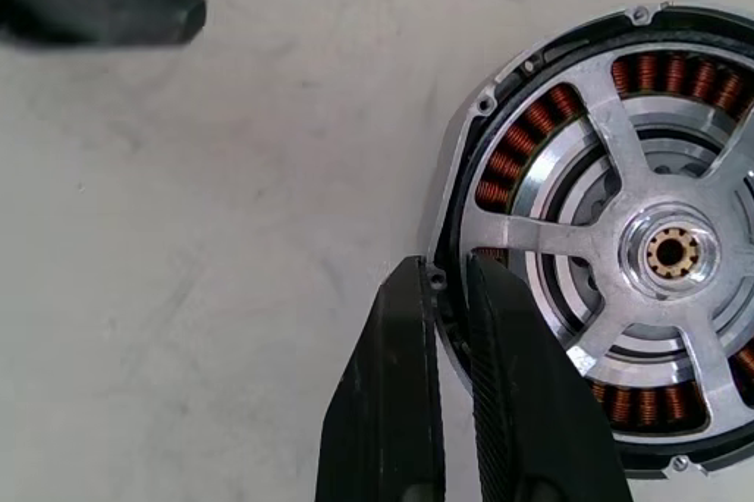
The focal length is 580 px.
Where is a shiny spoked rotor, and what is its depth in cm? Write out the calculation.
Location: (656, 168)
Edge pixels: (643, 6), (643, 470)
Size in the image = 470 - 6 = 464 px
Physical size ≈ 8.5 cm
Distance = focal length * physical size / size in the image = 580 * 8.5 / 464 = 10.6 cm
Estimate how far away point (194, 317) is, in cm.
12.3
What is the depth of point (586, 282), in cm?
10.8
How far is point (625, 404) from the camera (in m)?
0.108
